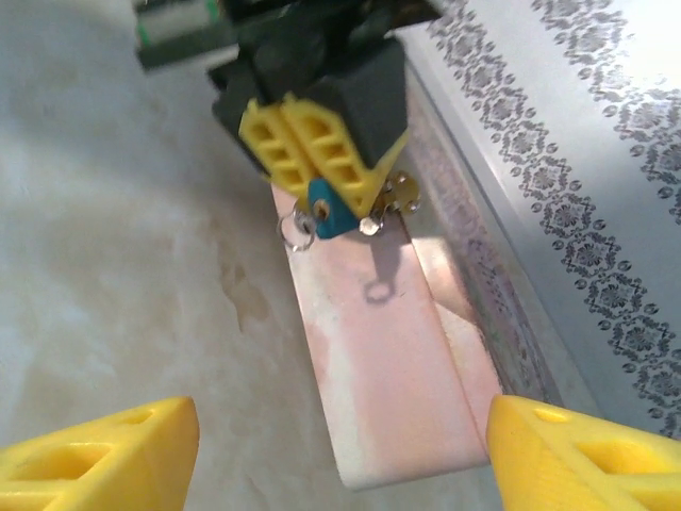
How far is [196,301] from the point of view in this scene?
243 millimetres

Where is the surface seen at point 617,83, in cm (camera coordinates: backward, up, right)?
(-51.0, 21.7, 34.1)

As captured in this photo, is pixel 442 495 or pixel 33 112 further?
pixel 442 495

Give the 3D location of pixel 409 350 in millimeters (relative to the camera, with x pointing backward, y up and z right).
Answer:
(-187, -40, 30)

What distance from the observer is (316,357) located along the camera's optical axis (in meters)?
0.212

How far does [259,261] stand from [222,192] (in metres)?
0.056

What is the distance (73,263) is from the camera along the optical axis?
21.0 centimetres

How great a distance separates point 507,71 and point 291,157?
0.553 m

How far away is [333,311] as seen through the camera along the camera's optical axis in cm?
20.9

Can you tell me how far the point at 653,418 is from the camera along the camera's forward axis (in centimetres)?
51.8

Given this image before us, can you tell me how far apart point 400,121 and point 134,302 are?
0.163 metres

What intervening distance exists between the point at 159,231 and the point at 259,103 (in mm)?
137

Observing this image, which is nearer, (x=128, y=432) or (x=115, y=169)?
(x=128, y=432)

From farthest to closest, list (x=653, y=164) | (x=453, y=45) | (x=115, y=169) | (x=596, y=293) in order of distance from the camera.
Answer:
1. (x=453, y=45)
2. (x=596, y=293)
3. (x=653, y=164)
4. (x=115, y=169)

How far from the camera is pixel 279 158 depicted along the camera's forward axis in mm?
167

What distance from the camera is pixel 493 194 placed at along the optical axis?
0.620 metres

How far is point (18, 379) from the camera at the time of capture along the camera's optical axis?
0.175 meters
